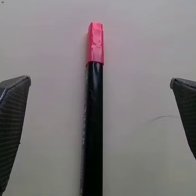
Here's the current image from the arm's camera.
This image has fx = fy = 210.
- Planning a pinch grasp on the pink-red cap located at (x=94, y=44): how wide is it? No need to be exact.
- 1cm
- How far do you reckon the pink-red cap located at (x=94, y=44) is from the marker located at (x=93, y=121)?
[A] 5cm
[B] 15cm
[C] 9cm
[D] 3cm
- [A] 5cm
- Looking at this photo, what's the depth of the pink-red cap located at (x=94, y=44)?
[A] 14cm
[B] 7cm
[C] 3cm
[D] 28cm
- [A] 14cm
